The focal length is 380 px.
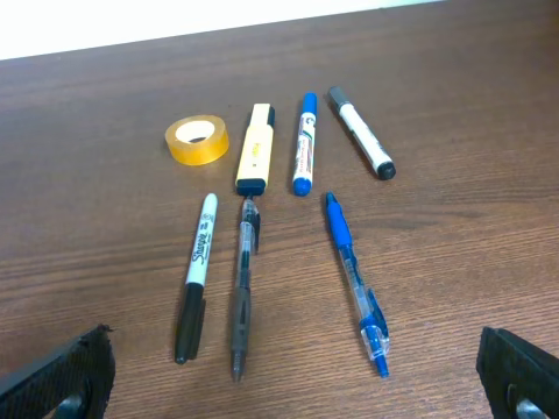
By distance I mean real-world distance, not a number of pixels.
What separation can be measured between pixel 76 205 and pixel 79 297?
9.7 centimetres

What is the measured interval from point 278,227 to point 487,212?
160 mm

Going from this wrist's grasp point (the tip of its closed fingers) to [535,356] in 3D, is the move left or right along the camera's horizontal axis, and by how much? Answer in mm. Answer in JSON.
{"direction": "right", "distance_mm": 46}

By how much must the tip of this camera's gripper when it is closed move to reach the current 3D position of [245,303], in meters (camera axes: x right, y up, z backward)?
(-0.026, -0.025, -0.147)

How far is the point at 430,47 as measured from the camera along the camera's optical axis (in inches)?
18.49

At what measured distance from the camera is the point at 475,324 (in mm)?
223

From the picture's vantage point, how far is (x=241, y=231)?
0.923ft

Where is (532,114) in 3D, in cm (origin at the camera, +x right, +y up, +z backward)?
(25.0, 9.4, -35.7)

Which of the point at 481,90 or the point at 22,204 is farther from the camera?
the point at 481,90

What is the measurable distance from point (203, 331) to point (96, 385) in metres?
0.155

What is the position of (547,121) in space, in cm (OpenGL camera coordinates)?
(25.9, 8.5, -34.8)

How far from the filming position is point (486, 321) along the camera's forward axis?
0.733ft

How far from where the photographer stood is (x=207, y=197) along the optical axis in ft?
1.004

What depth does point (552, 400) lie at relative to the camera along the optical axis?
0.066 meters

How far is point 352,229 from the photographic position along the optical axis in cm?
28.2

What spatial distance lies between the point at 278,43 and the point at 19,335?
0.438 meters

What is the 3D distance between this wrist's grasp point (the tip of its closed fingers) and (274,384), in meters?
0.134

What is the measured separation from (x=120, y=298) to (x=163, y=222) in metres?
0.069

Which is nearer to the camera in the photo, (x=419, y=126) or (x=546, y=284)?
(x=546, y=284)

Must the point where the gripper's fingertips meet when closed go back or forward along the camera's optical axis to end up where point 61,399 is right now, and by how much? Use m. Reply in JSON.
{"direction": "back", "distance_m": 0.019}

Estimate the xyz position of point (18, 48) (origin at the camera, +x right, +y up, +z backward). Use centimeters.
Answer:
(-36.8, 22.8, -54.8)

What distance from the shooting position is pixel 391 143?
0.346 m

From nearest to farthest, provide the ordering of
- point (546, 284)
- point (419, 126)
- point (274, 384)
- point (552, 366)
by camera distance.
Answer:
1. point (552, 366)
2. point (274, 384)
3. point (546, 284)
4. point (419, 126)

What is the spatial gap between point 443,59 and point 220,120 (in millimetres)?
284

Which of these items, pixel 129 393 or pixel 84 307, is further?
pixel 84 307

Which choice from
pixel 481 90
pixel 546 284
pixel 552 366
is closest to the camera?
pixel 552 366

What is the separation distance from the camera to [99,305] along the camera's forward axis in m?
0.260
